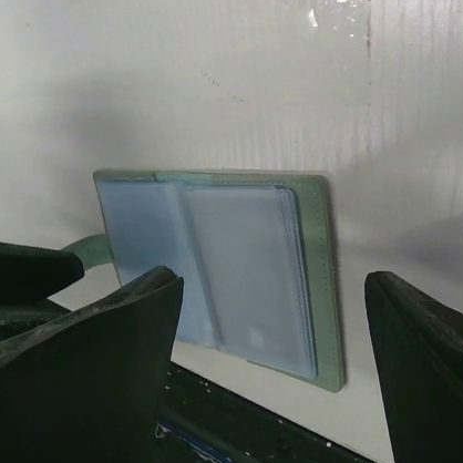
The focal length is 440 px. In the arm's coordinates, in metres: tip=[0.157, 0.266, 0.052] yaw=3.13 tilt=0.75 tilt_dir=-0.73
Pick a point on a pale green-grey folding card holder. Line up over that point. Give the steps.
Pale green-grey folding card holder: pixel (246, 236)
Going straight down, the gripper lands at: (329, 238)
Error right in the image ≈ -0.041 m
Error up in the image ≈ -0.009 m
Image right, in the arm's axes = (cos(yaw), sin(yaw)) = (cos(3.13), sin(3.13)) = (-1.000, 0.012)
Image up, in the arm's axes = (-sin(yaw), cos(yaw)) = (-0.012, -1.000)
Move = error right * image right + error up * image up = -0.041 * (-1.000, 0.012) + (-0.009) * (-0.012, -1.000) = (0.041, 0.009) m
Goal = tip + move = (0.157, 0.266) + (0.041, 0.009) = (0.198, 0.275) m
Distance to move = sqrt(0.041^2 + 0.009^2) = 0.042 m
Lined up before the move (within 0.02 m)? 0.042 >= 0.02, so no
